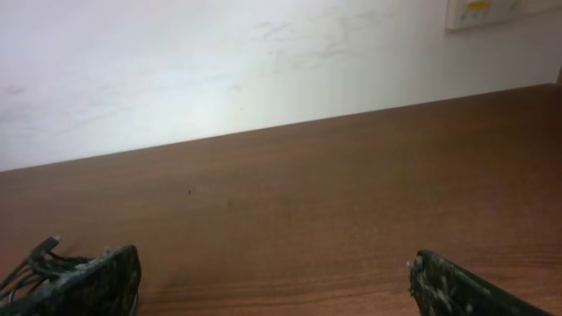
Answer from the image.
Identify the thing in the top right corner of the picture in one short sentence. It is a white wall-mounted plate, like an outlet or switch, with a yellow patch on it.
From the camera, how far is the pale wall at <264, 70>? 0.573 m
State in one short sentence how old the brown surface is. I can't tell how old the brown surface is from a photo.
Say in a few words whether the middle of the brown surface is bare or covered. Mostly bare
Straight-line distance, the pale wall at <264, 70> to the spot at <168, 140>? 0.269 m
I want to know how far the spot at <59, 188> is from the camera. 0.553 m
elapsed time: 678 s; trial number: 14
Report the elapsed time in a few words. 678 s
what is distance of the spot at <246, 179> to the camera 0.466 m
